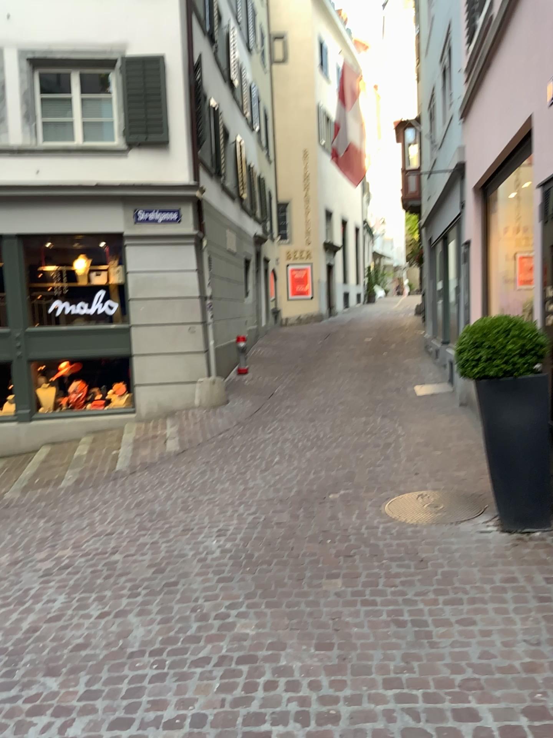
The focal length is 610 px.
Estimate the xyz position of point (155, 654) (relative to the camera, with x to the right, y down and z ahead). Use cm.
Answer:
(-54, 132, 276)

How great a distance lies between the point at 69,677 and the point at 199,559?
49.4 inches

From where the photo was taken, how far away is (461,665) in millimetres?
2439

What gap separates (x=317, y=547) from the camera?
3.80 metres

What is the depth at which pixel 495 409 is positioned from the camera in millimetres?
3785

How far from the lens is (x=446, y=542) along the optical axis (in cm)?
369

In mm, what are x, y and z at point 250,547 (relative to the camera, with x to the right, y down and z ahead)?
(-158, 1196, 3922)

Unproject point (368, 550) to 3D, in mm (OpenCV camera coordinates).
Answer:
(561, 1138, 3678)

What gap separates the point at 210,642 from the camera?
2801mm

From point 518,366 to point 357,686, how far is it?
2.13m

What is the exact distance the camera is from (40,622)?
10.6ft

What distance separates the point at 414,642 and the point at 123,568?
1.97m

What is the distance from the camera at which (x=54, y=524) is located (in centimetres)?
498

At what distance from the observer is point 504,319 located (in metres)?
3.94

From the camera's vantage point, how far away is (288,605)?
308cm

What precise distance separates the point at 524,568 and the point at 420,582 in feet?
1.86
